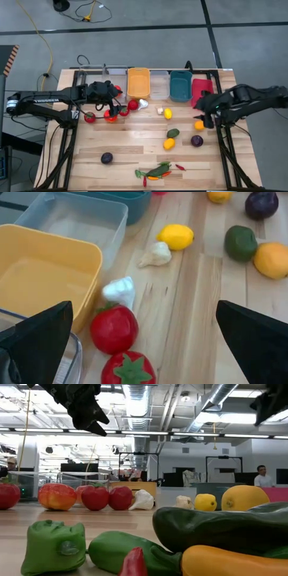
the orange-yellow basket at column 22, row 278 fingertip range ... 325 mm
